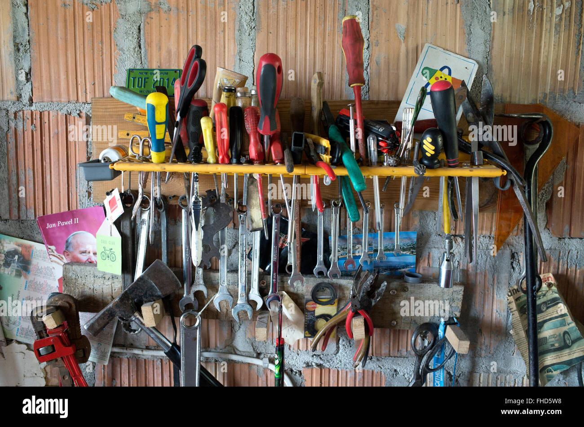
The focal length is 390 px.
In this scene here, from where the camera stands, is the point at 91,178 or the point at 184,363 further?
the point at 184,363

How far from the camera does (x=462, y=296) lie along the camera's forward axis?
95 cm

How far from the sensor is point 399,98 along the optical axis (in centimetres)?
95

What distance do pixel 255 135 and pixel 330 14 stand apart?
412mm

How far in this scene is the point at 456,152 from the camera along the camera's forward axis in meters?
0.75

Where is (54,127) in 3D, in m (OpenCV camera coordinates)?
(-0.62, -0.23, 1.01)

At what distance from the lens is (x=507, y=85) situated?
928 millimetres

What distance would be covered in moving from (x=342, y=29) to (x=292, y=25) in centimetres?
14

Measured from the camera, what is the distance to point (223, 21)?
37.4 inches

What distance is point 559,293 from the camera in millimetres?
961

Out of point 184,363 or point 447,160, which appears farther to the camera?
point 184,363

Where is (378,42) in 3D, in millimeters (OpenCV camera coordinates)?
(211, -417, 940)

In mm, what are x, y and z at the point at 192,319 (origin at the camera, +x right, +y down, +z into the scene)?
(-255, 275, 996)

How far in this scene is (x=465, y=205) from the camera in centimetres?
89

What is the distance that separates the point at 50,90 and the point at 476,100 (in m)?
1.07

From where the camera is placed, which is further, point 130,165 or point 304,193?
point 304,193

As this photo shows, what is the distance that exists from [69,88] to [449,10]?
3.17 ft

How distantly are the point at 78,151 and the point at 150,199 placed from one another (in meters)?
0.24

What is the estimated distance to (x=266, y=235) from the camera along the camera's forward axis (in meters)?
0.91

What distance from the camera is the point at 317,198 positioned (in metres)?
0.79

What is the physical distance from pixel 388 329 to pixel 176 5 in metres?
0.99
